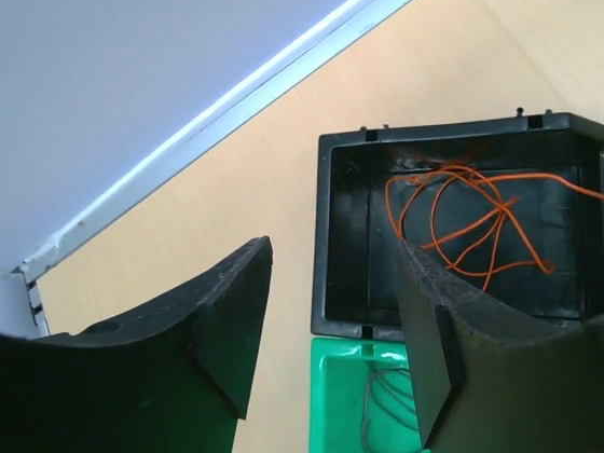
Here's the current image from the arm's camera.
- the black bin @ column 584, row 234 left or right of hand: Right.
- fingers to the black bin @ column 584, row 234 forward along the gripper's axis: 0.069 m.
